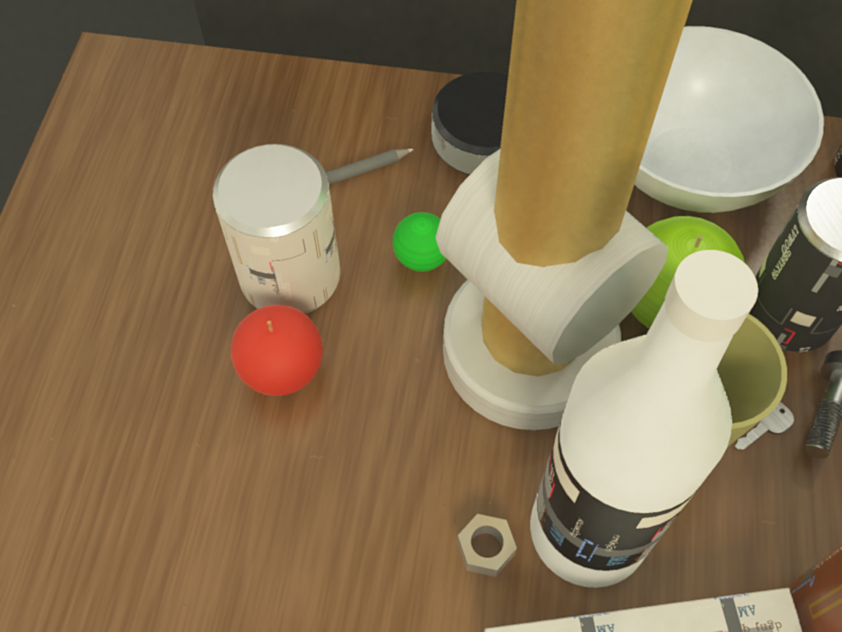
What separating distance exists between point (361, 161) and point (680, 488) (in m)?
0.403

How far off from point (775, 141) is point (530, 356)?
0.961 ft

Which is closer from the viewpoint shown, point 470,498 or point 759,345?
point 759,345

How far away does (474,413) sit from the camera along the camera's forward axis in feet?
2.134

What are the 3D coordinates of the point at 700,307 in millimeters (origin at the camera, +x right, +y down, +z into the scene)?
(101, -3, 344)

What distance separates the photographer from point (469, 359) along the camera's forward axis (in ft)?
2.072

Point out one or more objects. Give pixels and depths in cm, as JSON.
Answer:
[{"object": "bowl", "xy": [728, 124], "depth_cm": 76.4}, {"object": "bottle", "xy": [642, 429], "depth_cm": 41.2}]

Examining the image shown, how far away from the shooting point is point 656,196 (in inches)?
27.23

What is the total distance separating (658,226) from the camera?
0.645 metres

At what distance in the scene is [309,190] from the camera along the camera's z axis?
607mm

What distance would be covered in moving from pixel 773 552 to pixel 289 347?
335 millimetres

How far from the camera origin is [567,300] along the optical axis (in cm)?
50.5

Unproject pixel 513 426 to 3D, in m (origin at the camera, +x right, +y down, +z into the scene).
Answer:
(0.062, 0.074, 0.640)

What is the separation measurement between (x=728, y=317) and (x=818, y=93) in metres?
0.869

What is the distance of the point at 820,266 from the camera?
0.584m

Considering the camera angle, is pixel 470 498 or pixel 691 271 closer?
pixel 691 271

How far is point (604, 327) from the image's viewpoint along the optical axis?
1.853 ft

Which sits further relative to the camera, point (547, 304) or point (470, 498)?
point (470, 498)
